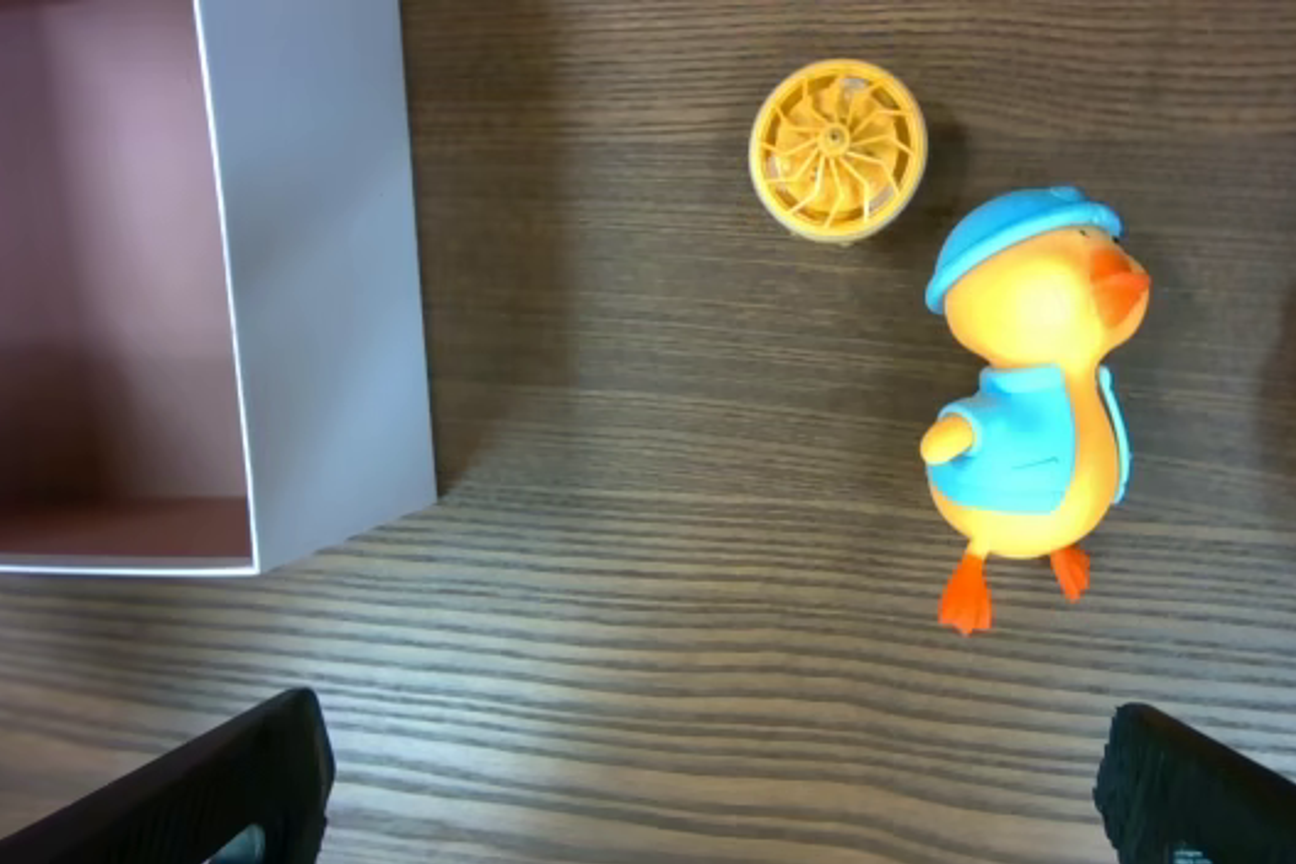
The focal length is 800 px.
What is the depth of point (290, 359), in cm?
22.0
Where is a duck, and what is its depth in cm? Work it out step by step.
Pixel: (1039, 290)
Edges: (1029, 558), (1041, 190)
Span in pixels = sqrt((1041 - 1029)^2 + (558 - 190)^2) = 368 px
Physical span: about 10.0 cm
Depth = focal length * physical span / span in pixels = 800 * 10.0 / 368 = 21.7 cm
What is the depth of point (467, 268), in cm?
28.1
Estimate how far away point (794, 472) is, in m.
0.27
